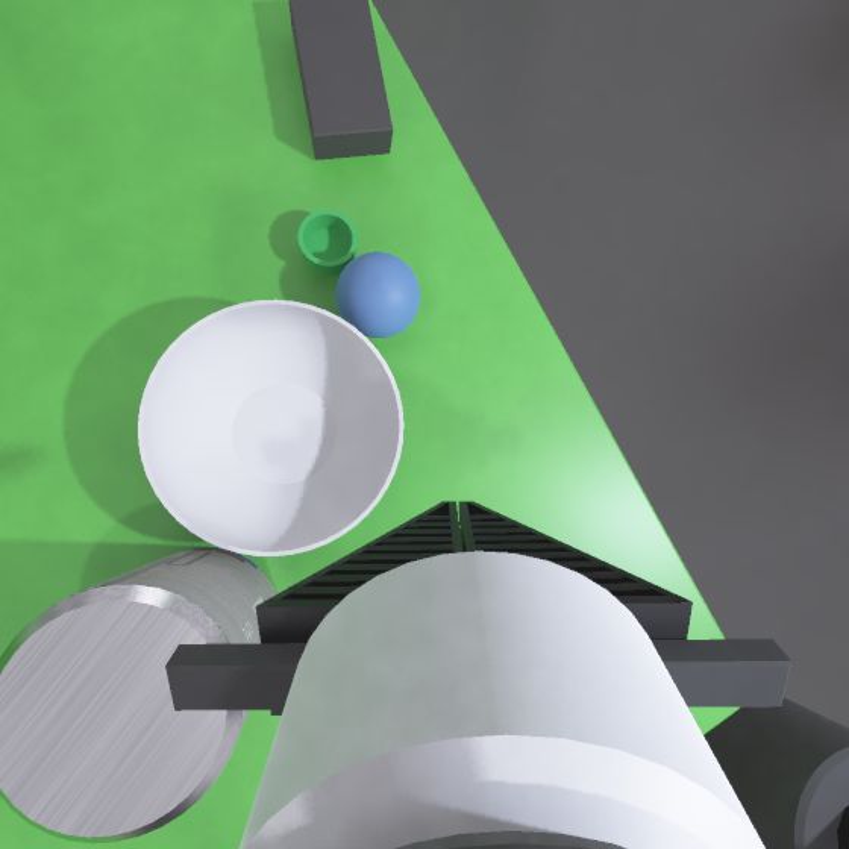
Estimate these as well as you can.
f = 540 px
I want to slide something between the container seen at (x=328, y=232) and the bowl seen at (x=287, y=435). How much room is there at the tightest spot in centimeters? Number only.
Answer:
3.3
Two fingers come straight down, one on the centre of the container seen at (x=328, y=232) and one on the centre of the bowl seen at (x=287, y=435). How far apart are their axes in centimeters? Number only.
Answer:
10.2
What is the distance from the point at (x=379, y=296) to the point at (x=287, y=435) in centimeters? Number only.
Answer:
8.7
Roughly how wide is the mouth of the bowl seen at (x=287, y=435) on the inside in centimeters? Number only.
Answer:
11.2
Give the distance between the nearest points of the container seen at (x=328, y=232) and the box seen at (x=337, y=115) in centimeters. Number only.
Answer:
3.7
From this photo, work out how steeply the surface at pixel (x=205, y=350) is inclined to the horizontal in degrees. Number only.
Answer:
59
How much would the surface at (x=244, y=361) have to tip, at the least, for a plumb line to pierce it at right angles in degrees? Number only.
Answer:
38
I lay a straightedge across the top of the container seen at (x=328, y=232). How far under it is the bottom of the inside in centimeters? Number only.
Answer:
1.3
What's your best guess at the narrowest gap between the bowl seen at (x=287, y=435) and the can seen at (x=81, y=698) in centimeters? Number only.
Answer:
0.6
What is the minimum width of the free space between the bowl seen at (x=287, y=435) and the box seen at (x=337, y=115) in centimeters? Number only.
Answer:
9.6
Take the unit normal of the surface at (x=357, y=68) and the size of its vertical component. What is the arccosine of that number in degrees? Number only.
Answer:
0
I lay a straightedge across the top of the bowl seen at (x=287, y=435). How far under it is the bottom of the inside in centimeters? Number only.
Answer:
3.8
